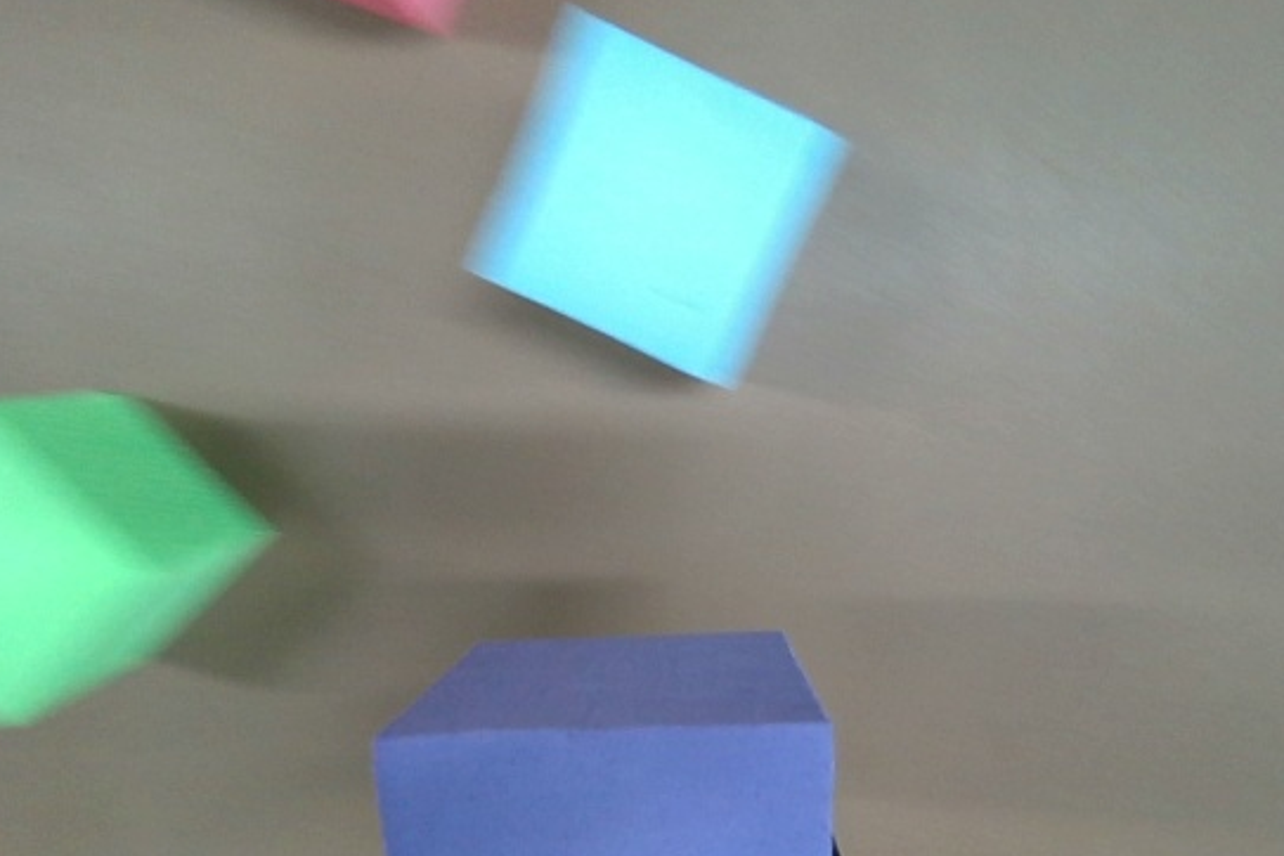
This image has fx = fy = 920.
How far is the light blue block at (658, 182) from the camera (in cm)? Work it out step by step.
True size ≈ 6.2 cm
Edge pixels: (590, 328), (711, 71)
Size in pixels = √((711 − 590)² + (328 − 71)²) = 284 px
Depth = focal length × true size / size in pixels = 920 × 6.2 / 284 = 20.1 cm
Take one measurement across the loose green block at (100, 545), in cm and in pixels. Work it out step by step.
True size ≈ 8.4 cm
Edge pixels: (100, 393), (100, 684)
Size in pixels = 684 − 393 = 291 px
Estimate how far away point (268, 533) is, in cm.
28.4
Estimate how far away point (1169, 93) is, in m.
0.252
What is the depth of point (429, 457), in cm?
27.8
